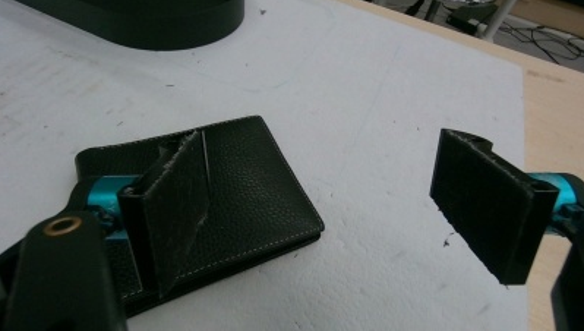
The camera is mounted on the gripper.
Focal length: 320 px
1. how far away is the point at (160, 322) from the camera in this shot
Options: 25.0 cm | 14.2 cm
14.2 cm
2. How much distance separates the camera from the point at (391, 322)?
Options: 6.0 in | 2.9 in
6.0 in
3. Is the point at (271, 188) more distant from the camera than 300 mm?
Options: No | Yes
No
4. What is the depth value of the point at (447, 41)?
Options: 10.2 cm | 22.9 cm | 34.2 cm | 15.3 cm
34.2 cm
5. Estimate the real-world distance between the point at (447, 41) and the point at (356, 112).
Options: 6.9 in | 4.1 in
6.9 in
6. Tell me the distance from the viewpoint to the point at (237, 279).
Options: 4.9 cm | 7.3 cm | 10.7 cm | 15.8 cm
15.8 cm
